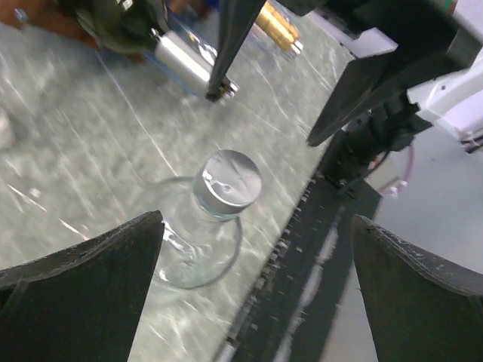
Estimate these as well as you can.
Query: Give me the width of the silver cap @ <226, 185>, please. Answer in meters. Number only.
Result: 0.031
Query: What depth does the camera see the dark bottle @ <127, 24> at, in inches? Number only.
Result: 10.9
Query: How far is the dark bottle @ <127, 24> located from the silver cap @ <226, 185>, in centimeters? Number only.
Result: 20.4
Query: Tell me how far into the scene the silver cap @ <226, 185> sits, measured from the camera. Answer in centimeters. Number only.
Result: 16.6
